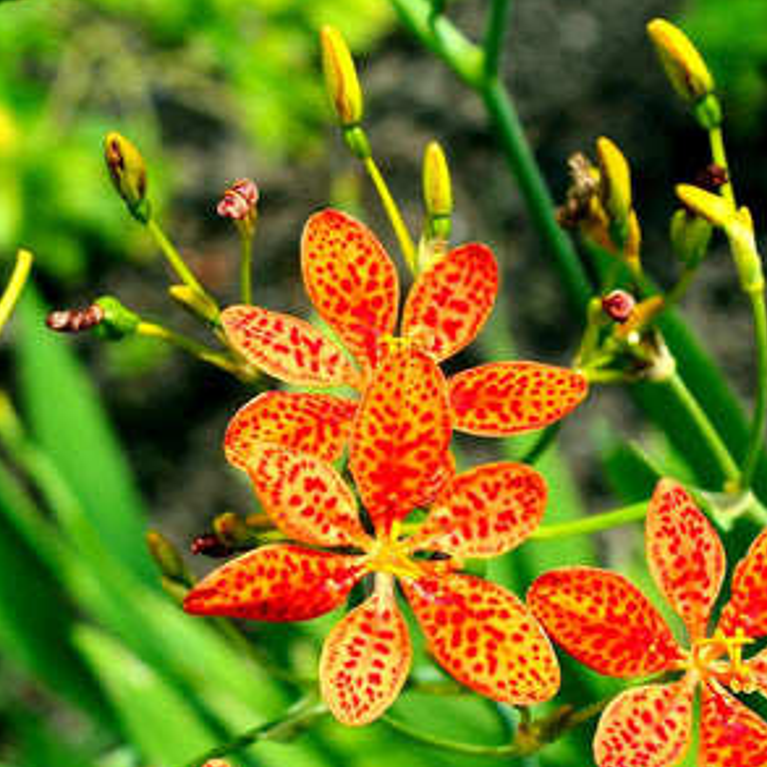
Give your best guess for how wide the orange spotted flower at column 393, row 551 is. Measure in inches. Roughly is fine. Don't use digits.
Answer: two inches
Quick one: depth of the orange spotted flower at column 393, row 551 in inches? Roughly is fine. Don't use digits.
Answer: thirteen inches
